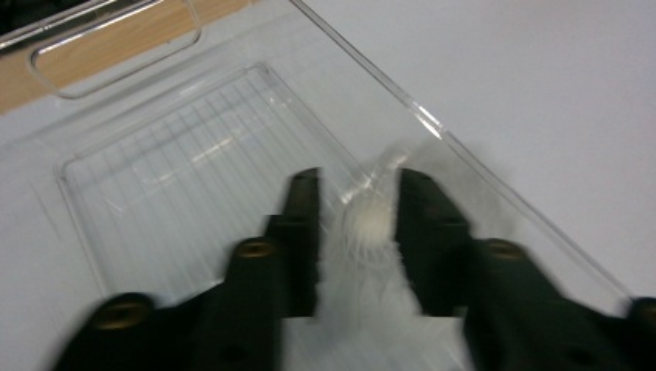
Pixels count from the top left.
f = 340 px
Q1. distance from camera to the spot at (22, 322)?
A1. The depth is 16.7 centimeters.

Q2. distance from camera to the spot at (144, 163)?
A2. The depth is 20.8 centimeters.

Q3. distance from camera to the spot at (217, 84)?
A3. The depth is 23.6 centimeters.

